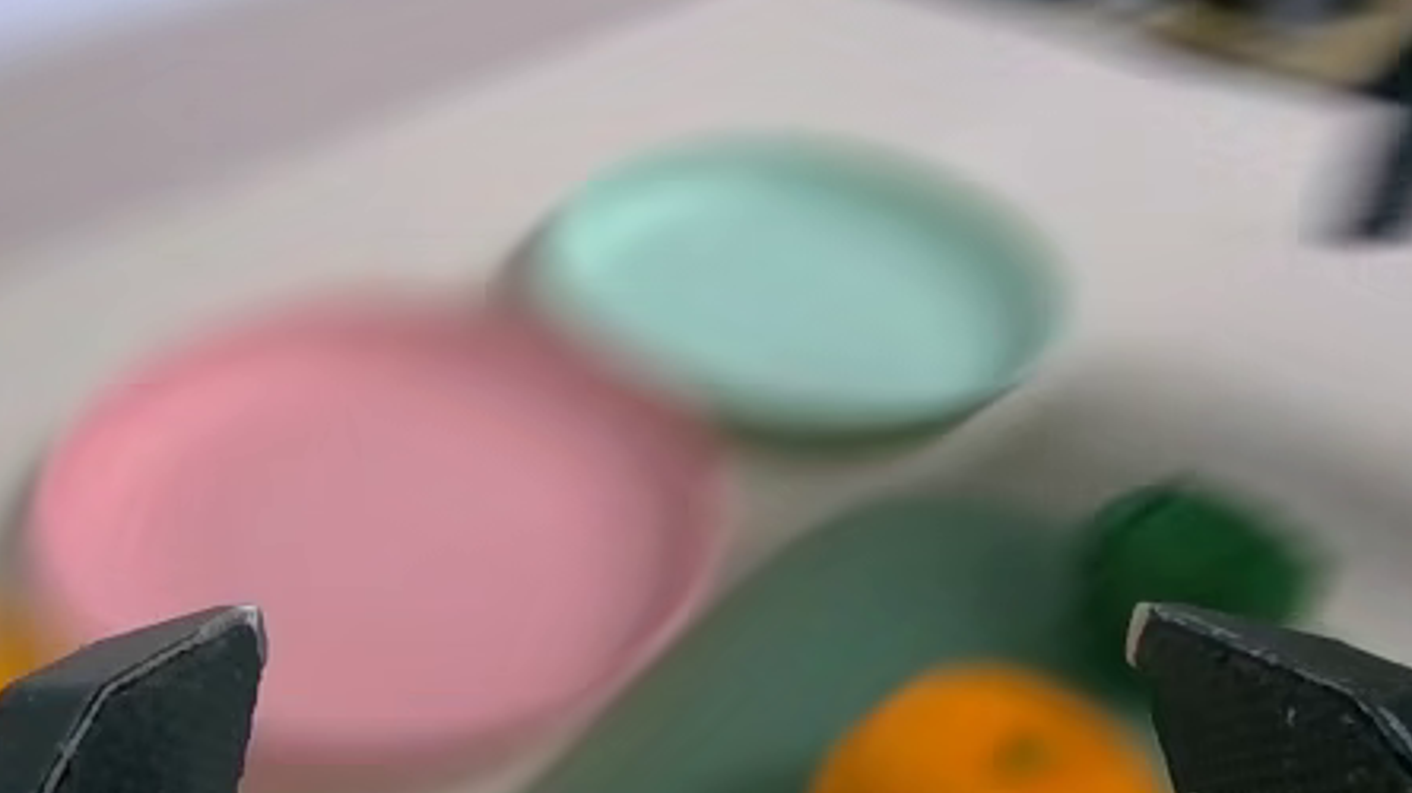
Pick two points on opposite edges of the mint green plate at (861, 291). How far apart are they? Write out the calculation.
Actual span ≈ 20.6 cm
Edge pixels: (532, 264), (1060, 308)
Span in pixels = √((1060 − 532)² + (308 − 264)²) = 530 px
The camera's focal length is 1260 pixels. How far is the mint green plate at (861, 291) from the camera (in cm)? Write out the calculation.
Depth = focal length × actual span / span in pixels = 1260 × 20.6 / 530 = 49.0 cm
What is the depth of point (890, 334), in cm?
46.4
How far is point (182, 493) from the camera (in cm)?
38.4
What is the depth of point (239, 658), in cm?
9.7
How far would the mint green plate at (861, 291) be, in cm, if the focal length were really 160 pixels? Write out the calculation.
Depth = focal length × actual span / span in pixels = 160 × 20.6 / 530 = 6.2 cm
